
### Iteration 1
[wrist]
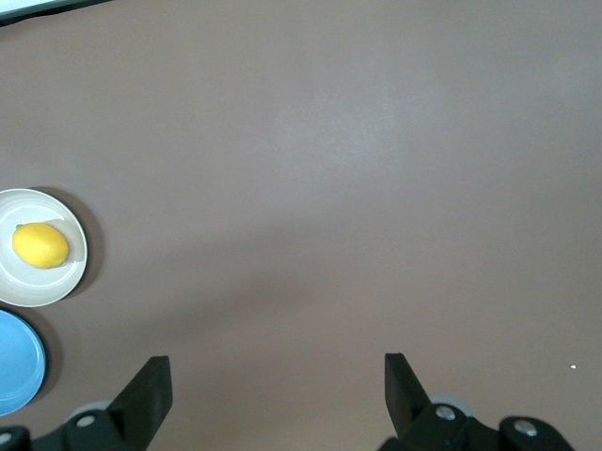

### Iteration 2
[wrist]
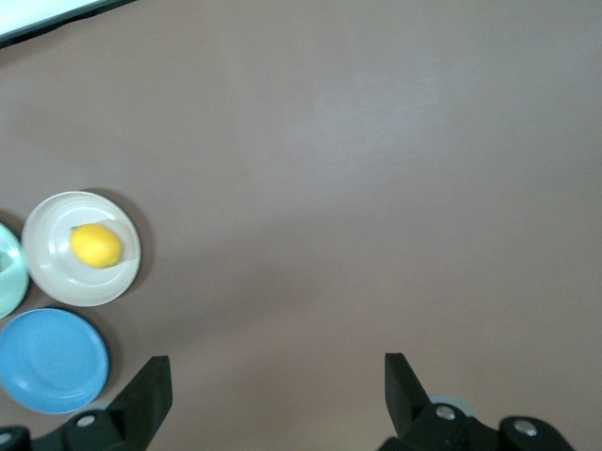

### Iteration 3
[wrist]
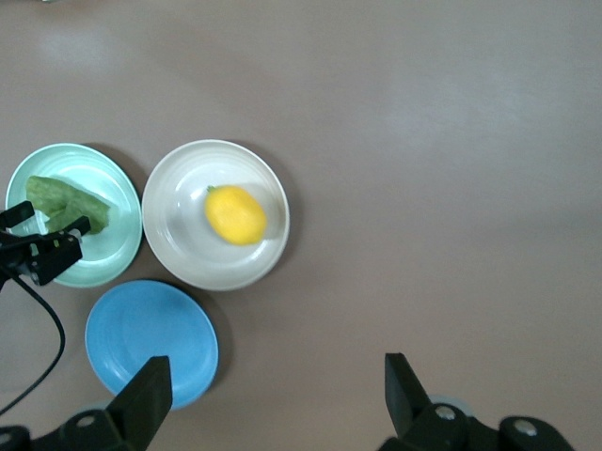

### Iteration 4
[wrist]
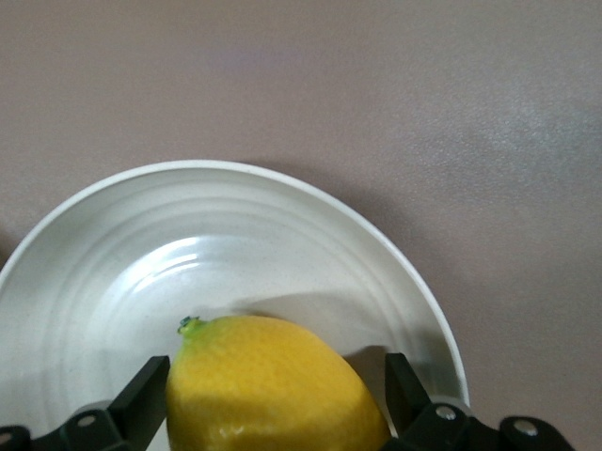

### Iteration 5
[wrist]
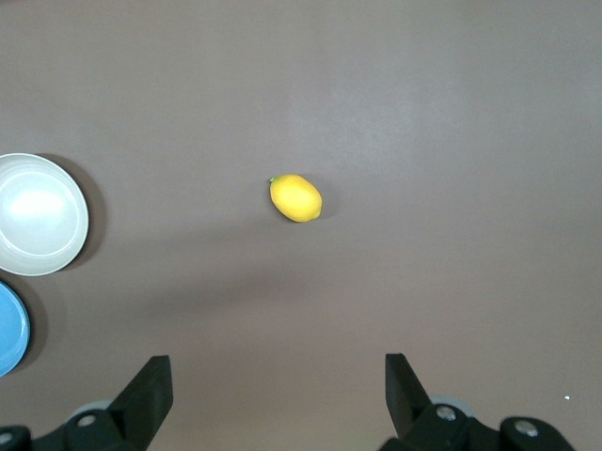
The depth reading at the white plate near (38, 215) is 58.8 cm.
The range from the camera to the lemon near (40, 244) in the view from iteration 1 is 54.9 cm.
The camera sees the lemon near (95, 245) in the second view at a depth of 56.1 cm.
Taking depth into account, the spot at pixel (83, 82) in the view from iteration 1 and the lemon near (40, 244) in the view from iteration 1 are 26.8 cm apart.
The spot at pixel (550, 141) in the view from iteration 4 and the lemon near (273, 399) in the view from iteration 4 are 13.8 cm apart.
